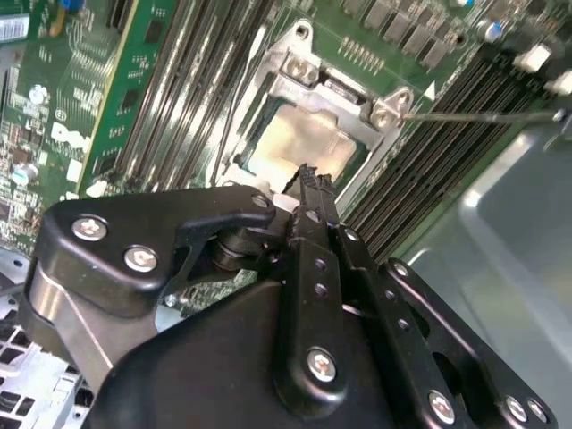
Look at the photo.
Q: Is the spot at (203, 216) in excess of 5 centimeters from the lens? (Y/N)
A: Y.
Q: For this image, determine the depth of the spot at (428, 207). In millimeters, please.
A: 198
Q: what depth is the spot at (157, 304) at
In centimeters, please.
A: 7.2
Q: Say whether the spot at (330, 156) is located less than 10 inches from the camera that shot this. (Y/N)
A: Y.
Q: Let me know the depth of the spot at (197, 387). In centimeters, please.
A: 5.5
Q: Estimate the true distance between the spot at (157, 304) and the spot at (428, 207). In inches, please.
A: 6.6
